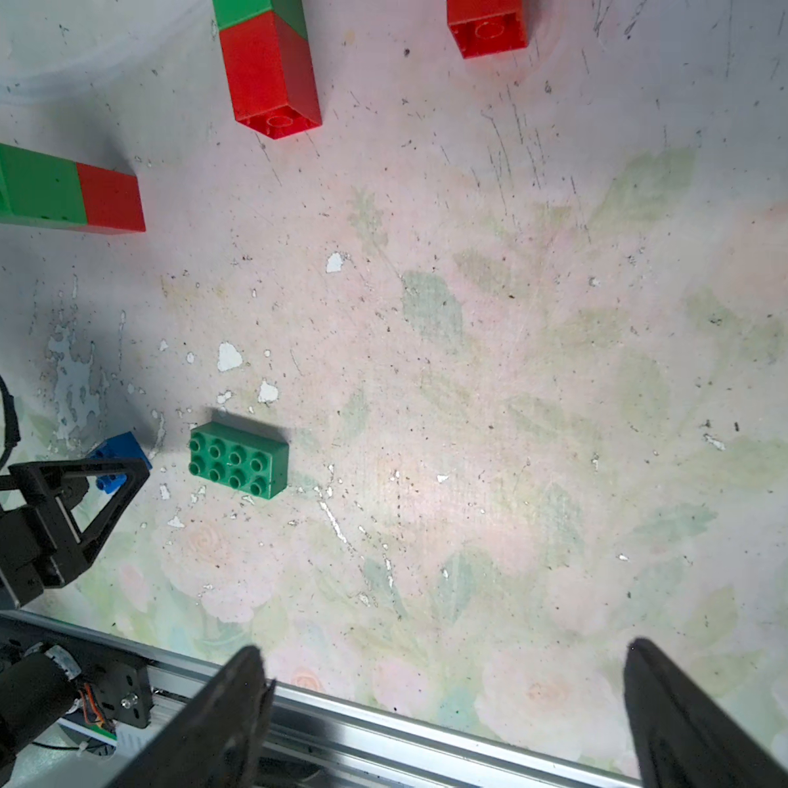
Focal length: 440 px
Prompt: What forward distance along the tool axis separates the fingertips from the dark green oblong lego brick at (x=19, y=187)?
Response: 7.4 inches

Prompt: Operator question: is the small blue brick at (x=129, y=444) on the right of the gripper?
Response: No

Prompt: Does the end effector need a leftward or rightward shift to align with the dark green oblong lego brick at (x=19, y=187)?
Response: Left

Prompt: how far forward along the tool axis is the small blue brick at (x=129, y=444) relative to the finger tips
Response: 8.8 inches

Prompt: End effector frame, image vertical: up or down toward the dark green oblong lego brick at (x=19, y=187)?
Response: Up

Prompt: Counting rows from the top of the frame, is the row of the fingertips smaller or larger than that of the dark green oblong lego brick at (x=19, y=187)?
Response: Larger

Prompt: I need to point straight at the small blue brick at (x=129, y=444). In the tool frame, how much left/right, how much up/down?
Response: Left 9.2 inches, down 3.4 inches

